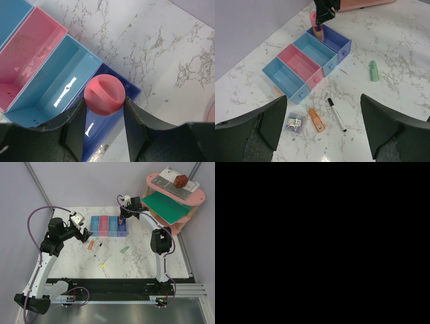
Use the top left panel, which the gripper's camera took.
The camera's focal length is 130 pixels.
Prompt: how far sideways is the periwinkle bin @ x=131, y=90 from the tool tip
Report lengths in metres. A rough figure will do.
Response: I need to move sideways to line up with the periwinkle bin @ x=131, y=90, and the move is 0.04 m right.

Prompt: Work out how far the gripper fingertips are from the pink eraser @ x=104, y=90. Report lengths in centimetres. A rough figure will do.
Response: Straight-line range from the fingertips to the pink eraser @ x=104, y=90: 3 cm.

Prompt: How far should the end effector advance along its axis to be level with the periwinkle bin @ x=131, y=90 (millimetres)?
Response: Depth-wise, along the approach, the periwinkle bin @ x=131, y=90 lies in front of the fingers by 53 mm.

